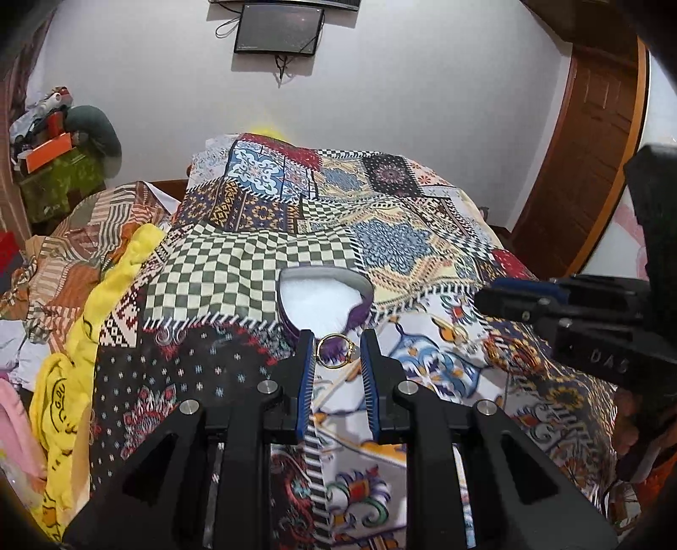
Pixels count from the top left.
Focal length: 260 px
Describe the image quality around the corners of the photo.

Darkened by vignetting

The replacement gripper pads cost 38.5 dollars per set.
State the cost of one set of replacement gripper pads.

One set of replacement gripper pads costs 38.5 dollars.

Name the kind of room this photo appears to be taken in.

A bedroom

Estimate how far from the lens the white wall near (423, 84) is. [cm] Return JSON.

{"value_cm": 115.2}

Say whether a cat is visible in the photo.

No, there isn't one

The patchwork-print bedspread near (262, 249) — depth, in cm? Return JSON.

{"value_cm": 33.5}

